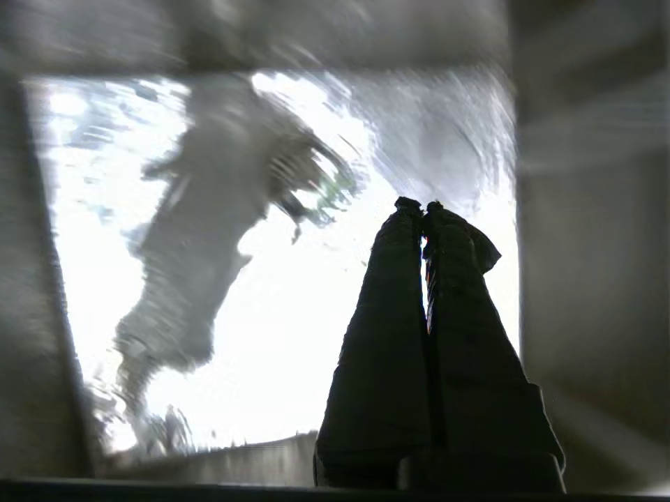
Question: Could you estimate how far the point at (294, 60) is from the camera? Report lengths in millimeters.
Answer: 461

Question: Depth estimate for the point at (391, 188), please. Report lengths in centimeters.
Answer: 50.3

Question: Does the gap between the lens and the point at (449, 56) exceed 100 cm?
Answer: No.

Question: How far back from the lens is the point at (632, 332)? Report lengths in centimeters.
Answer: 36.8

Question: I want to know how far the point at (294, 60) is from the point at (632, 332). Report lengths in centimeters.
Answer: 40.5

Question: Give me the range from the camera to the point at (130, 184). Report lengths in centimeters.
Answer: 46.4

